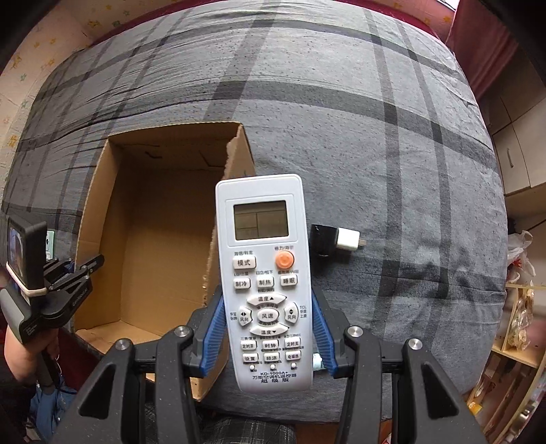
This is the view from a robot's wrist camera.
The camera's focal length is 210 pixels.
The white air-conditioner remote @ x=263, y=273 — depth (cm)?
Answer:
10.2 cm.
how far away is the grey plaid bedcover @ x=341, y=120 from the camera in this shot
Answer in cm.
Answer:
30.5 cm.
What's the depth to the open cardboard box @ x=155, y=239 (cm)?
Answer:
30.7 cm.
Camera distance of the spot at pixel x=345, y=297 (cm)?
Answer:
27.5 cm.
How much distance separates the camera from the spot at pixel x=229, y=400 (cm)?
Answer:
26.6 cm.
